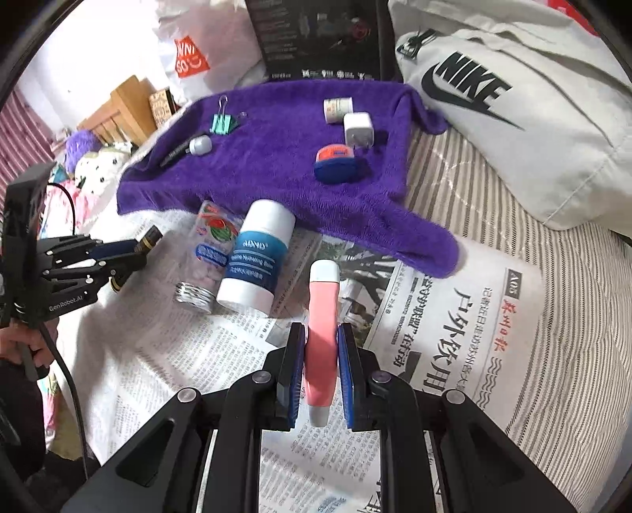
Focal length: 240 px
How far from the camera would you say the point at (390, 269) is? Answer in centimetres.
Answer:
Around 16.1 centimetres.
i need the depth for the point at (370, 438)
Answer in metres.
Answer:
Around 0.115 metres.
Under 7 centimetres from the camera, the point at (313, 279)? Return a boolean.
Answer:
False
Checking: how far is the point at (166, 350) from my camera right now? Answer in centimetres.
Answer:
Around 15.8 centimetres.
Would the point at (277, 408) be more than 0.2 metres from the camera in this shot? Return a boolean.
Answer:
False
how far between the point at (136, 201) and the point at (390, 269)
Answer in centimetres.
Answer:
Around 30.6 centimetres.
